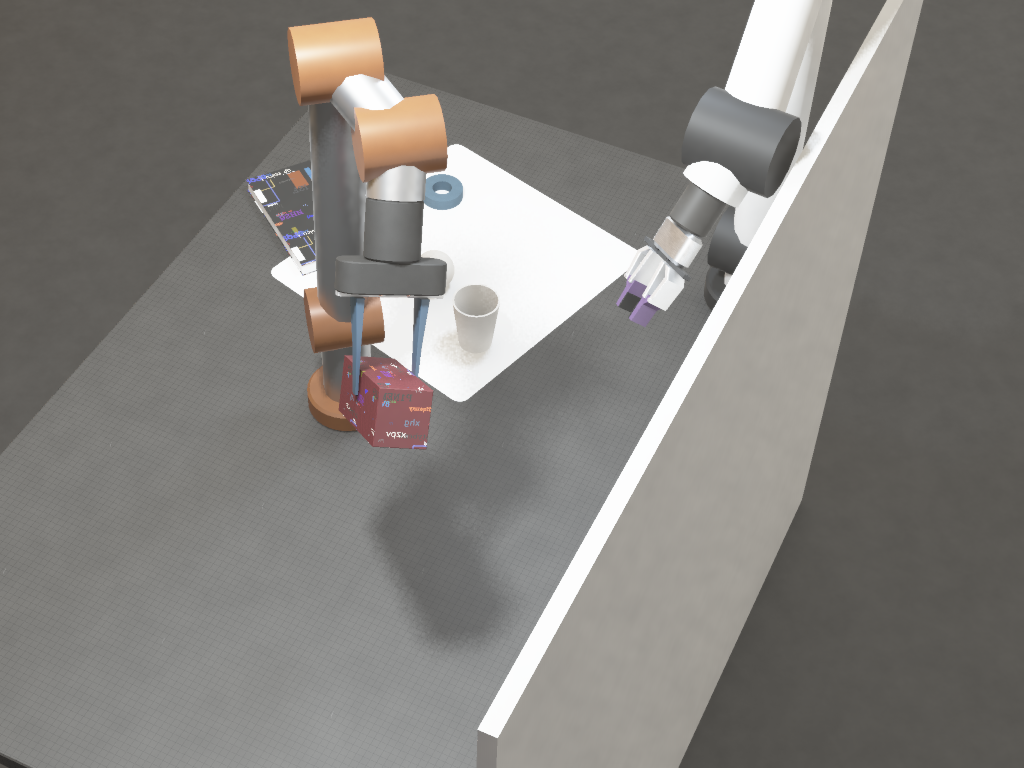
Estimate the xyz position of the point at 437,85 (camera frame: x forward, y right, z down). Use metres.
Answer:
(4.239, -0.182, -0.728)

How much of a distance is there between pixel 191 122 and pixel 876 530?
6.172ft

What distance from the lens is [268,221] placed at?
281.4 centimetres

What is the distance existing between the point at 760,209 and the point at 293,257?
0.741 metres

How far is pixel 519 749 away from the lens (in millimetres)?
1665

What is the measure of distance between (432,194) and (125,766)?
43.60 inches

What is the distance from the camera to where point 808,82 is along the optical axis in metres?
2.384

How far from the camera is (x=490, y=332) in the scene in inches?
102.52

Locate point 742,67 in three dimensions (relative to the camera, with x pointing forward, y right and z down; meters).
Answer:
(2.137, 0.283, -0.389)

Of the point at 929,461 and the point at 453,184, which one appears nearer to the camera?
the point at 453,184

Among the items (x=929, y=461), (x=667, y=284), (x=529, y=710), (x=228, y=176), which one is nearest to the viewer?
(x=529, y=710)

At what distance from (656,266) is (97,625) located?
2.841 feet

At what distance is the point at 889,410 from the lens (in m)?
3.559

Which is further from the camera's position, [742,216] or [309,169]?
[309,169]

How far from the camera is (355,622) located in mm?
2292

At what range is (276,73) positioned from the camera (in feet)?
13.951

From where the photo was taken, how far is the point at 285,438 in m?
2.505
